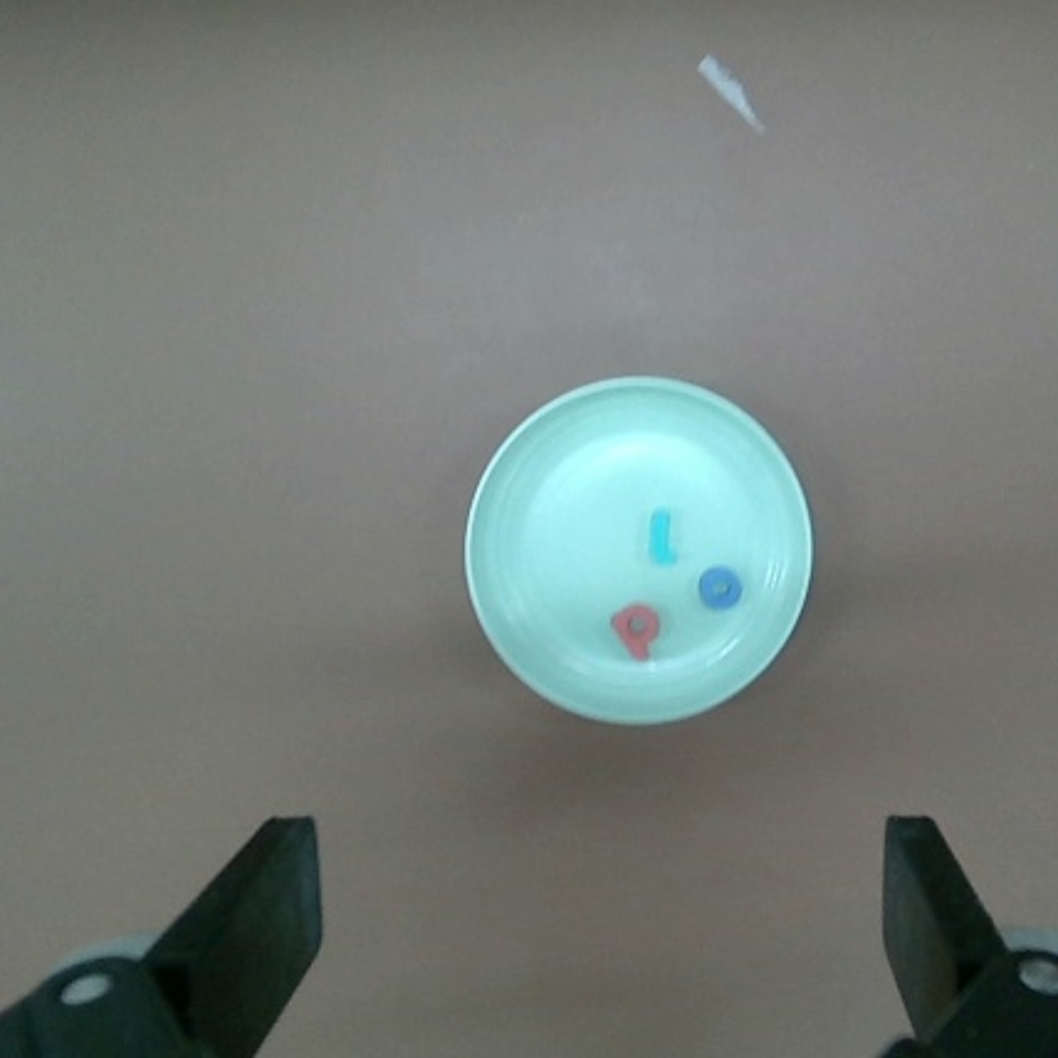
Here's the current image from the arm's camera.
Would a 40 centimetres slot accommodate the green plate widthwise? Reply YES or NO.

YES

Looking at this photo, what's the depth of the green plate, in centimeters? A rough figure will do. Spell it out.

Fifty-seven centimetres

